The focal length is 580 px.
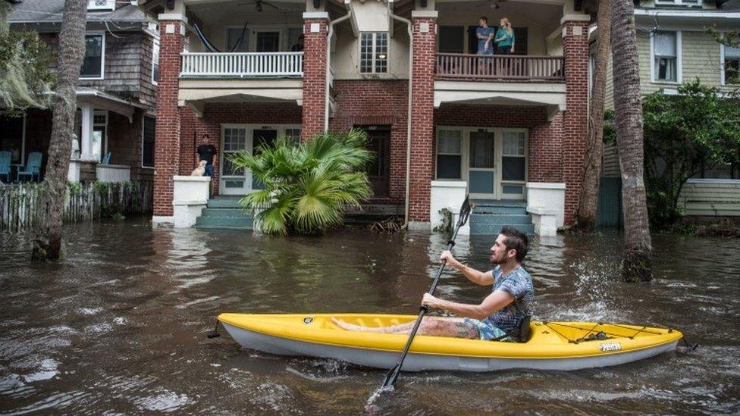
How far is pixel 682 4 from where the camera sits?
1953 cm

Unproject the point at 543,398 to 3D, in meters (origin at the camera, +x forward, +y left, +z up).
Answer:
(4.27, -1.27, -1.39)

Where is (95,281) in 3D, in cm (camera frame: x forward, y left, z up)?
(796, 374, -100)

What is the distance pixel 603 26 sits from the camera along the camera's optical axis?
15.3m

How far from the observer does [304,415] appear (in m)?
3.85

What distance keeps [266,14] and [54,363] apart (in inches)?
619

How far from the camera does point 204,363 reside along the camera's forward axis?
4.81m

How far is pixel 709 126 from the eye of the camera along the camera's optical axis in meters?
16.6

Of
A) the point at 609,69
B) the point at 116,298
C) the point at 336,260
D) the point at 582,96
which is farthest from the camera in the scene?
the point at 609,69

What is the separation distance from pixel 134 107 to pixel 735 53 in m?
21.2

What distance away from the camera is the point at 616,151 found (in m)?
19.6

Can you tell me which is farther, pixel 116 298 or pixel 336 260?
pixel 336 260

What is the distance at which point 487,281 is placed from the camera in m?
5.48

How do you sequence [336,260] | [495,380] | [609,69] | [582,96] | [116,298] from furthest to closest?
[609,69] > [582,96] > [336,260] > [116,298] > [495,380]

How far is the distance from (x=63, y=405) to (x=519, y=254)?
3595 mm

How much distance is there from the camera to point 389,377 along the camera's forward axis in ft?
14.5

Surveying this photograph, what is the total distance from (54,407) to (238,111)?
15609 millimetres

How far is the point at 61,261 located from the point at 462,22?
13645 millimetres

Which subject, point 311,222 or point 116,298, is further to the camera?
point 311,222

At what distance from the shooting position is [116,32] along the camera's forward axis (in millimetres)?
21500

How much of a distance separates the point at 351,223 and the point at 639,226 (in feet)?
30.7

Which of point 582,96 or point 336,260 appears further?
point 582,96

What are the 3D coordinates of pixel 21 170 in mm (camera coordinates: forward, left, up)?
(21453, 12816, 1395)
